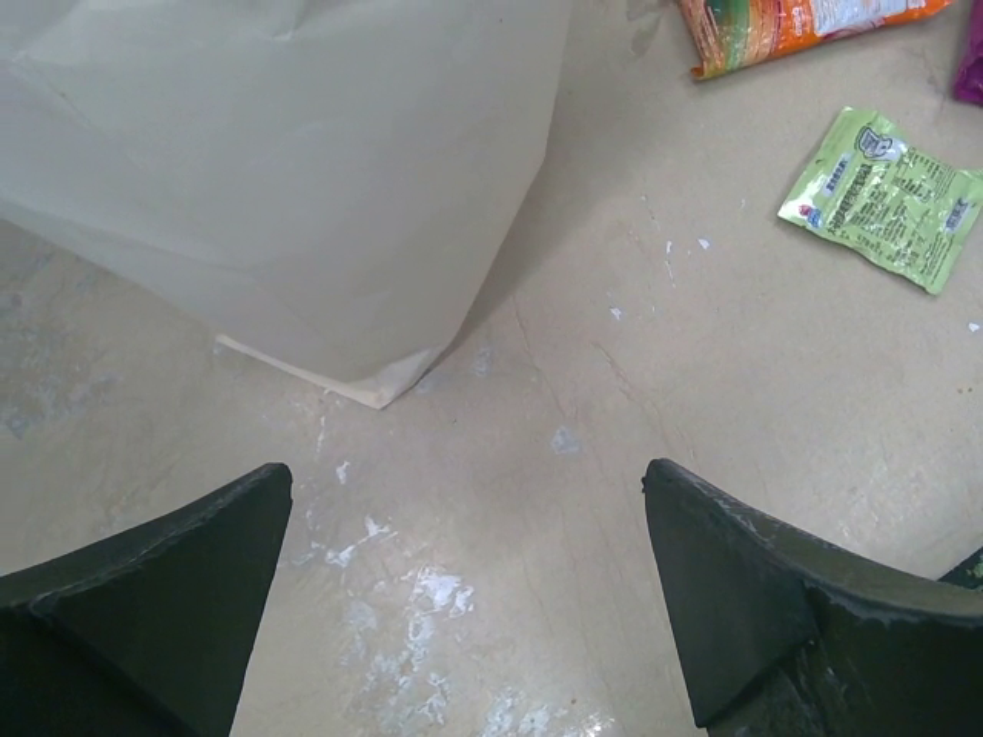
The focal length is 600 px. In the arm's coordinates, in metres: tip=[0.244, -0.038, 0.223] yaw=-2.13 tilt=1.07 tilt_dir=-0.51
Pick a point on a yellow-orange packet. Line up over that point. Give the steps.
Yellow-orange packet: pixel (739, 34)
Where the gripper would land: (513, 498)
Offset right in the image: about 0.148 m
Offset up in the image: about 0.286 m
Image right, in the arm's axes = (cos(yaw), sin(yaw)) = (cos(-2.13), sin(-2.13)) = (-0.531, -0.848)
Image up, in the arm's axes = (-sin(yaw), cos(yaw)) = (0.848, -0.531)
Move = offset right * image right + offset up * image up = 0.148 * (-0.531, -0.848) + 0.286 * (0.848, -0.531) = (0.164, -0.277) m
Goal = tip + move = (0.244, -0.038) + (0.164, -0.277) = (0.408, -0.315) m
Length of the move = sqrt(0.164^2 + (-0.277)^2) = 0.322 m
Lined up to begin with (within 0.02 m)? 0.322 >= 0.02, so no
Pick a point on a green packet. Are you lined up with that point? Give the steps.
Green packet: pixel (871, 195)
Where the gripper would land: (513, 498)
Offset right in the image: about 0.221 m
Offset up in the image: about 0.178 m
Image right, in the arm's axes = (cos(yaw), sin(yaw)) = (cos(-2.13), sin(-2.13)) = (-0.531, -0.848)
Image up, in the arm's axes = (-sin(yaw), cos(yaw)) = (0.848, -0.531)
Move = offset right * image right + offset up * image up = 0.221 * (-0.531, -0.848) + 0.178 * (0.848, -0.531) = (0.034, -0.282) m
Goal = tip + move = (0.244, -0.038) + (0.034, -0.282) = (0.278, -0.320) m
Length of the move = sqrt(0.034^2 + (-0.282)^2) = 0.284 m
Lined up (within 0.02 m)? 0.284 >= 0.02, so no
